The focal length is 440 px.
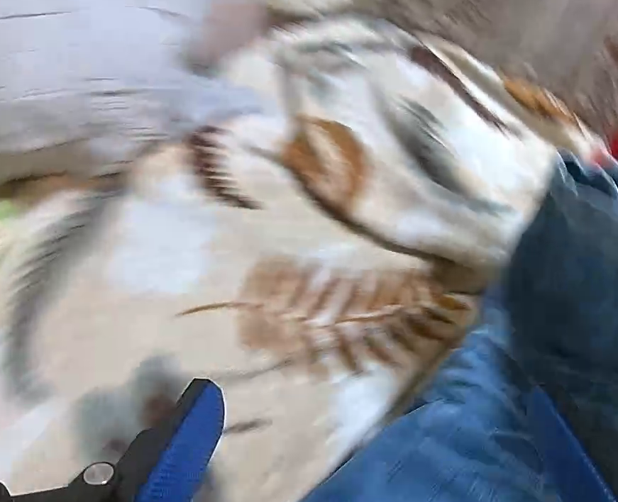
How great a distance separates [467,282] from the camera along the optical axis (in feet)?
1.010

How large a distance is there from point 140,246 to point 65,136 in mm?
119

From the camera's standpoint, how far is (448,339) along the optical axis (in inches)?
11.01

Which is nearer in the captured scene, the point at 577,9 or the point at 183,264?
the point at 183,264

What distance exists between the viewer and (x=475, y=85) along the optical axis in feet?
1.742

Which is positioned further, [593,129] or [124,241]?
[593,129]

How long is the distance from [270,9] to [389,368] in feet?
1.836

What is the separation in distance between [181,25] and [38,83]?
0.157m

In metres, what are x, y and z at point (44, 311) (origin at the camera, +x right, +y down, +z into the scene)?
(-0.204, 0.043, 0.287)

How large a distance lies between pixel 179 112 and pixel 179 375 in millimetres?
253

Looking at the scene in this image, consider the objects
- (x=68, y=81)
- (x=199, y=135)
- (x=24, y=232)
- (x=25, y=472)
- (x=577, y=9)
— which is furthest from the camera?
(x=577, y=9)

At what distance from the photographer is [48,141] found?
1.030ft

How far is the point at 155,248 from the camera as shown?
1.083ft

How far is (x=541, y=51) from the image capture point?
50.9cm

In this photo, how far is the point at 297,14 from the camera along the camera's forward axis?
2.019 feet

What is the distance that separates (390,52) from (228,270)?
1.423 ft

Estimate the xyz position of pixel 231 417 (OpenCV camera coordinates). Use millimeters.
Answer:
(-48, 97, 242)

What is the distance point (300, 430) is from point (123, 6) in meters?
0.382

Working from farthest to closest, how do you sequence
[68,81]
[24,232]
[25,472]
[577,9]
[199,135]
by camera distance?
1. [577,9]
2. [199,135]
3. [24,232]
4. [68,81]
5. [25,472]

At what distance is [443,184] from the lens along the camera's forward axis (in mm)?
355

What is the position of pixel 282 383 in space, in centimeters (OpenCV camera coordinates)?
(-1.7, 8.1, 25.8)

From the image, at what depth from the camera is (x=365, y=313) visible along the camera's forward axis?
0.295 meters

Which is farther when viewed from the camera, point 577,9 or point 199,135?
point 577,9
